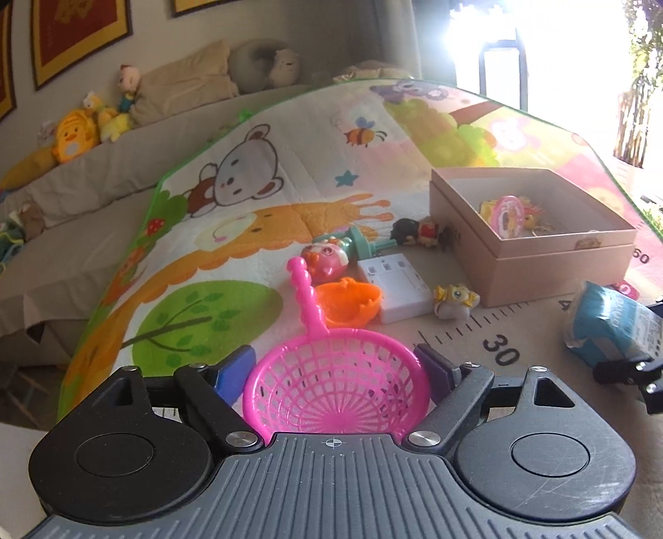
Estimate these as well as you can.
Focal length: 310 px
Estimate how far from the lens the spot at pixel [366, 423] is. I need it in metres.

0.130 metres from the camera.

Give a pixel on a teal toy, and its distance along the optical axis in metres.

[356, 241], 0.312 metres

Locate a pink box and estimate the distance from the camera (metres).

[539, 265], 0.223 metres

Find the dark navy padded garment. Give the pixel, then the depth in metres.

I can't see the dark navy padded garment here.

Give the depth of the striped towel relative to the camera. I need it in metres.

I can't spot any striped towel.

